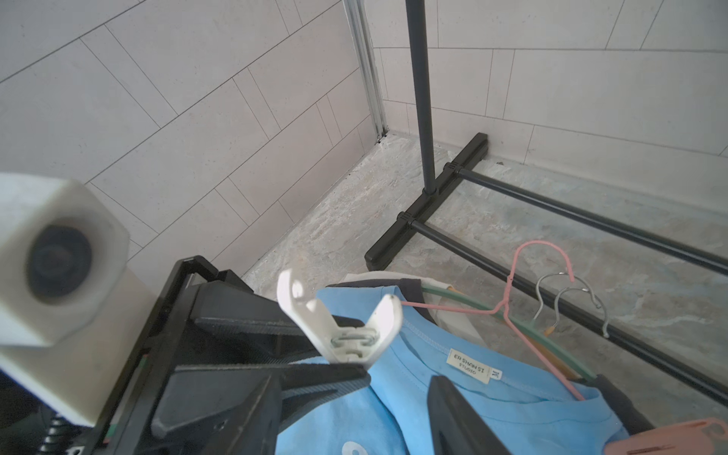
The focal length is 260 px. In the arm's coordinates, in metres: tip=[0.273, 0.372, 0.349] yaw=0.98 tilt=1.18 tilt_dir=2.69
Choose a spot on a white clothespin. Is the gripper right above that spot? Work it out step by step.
White clothespin: pixel (332, 343)
Going straight down, the gripper lands at: (354, 387)
Offset right in the picture ≈ -0.007 m
Offset up in the picture ≈ 0.012 m
Picture right, in the arm's axes = (cos(yaw), sin(yaw)) = (cos(0.98), sin(0.98)) = (0.557, 0.830)
Picture up, in the arm's axes = (-sin(yaw), cos(yaw)) = (-0.830, 0.557)
Move = offset right × picture right + offset up × picture up = -0.007 × (0.557, 0.830) + 0.012 × (-0.830, 0.557) = (-0.014, 0.001) m
Goal = tip + move = (0.273, 0.372) + (-0.014, 0.001) = (0.259, 0.373) m
Length of the move = √((-0.014)² + 0.001²) = 0.014 m
Lined up (within 0.02 m)? 0.014 < 0.02, so yes
